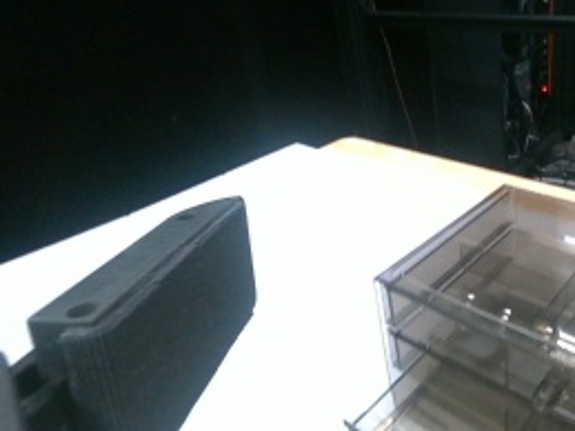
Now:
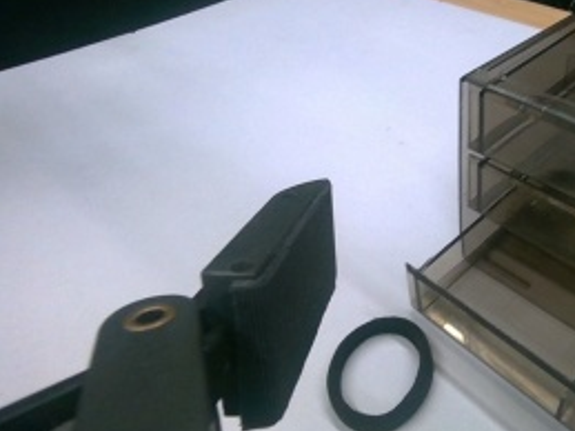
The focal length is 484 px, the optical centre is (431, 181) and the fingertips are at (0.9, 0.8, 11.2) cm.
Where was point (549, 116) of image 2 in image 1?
[433, 306]
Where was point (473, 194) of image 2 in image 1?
[395, 357]
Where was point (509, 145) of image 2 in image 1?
[413, 323]
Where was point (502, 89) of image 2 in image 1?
[401, 286]
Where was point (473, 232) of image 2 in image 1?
[400, 386]
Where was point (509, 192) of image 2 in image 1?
[419, 357]
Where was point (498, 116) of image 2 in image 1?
[401, 303]
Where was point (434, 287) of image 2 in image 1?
out of view
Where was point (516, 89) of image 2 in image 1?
[410, 285]
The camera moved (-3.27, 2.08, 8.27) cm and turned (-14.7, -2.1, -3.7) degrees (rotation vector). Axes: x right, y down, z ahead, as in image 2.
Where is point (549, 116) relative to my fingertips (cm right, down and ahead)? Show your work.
Match in image 1: (433, 306)
Lens distortion: small
Without the rotation = (433, 306) rotated by (14.7, 2.1, 3.7) degrees = (447, 180)
Shift in x = 447 - 549 = -102 px
Pixels from centre = 447 - 431 = 16 px
Depth = (focal length * move right - pixels from centre * move ahead) / shift = (484 * (-3.27) - 16 * 8.27) / (-102) = (-1582.68 - 132.32) / (-102) = -1715 / (-102) = 16.8 cm
Right of the camera = (x - centre x) * depth / focal length = (549 - 431) * 16.8 / 484 = 4.1 cm
Down from the camera = (y - centre y) * depth / focal length = (116 - 181) * 16.8 / 484 = -2.3 cm
Offset = (right, down, depth) - fingertips = (4.1, -2.3, 16.8) - (0.9, 0.8, 11.2) = (3.2, -3.1, 5.6) cm
Would the fingertips close on that exact spot? no
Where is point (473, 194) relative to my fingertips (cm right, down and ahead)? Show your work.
Match in image 1: (395, 357)
Lens distortion: small
Without the rotation = (395, 357) rotated by (14.7, 2.1, 3.7) degrees = (408, 224)
Shift in x = 408 - 473 = -65 px
Pixels from centre = 408 - 431 = -23 px
Depth = (focal length * move right - pixels from centre * move ahead) / shift = (484 * (-3.27) - (-23) * 8.27) / (-65) = (-1582.68 - (-190.21)) / (-65) = -1392.47 / (-65) = 21.4 cm
Right of the camera = (x - centre x) * depth / focal length = (473 - 431) * 21.4 / 484 = 1.9 cm
Down from the camera = (y - centre y) * depth / focal length = (194 - 181) * 21.4 / 484 = 0.6 cm
Offset = (right, down, depth) - fingertips = (1.9, 0.6, 21.4) - (0.9, 0.8, 11.2) = (1.0, -0.2, 10.2) cm
Would the fingertips close on that exact spot? no
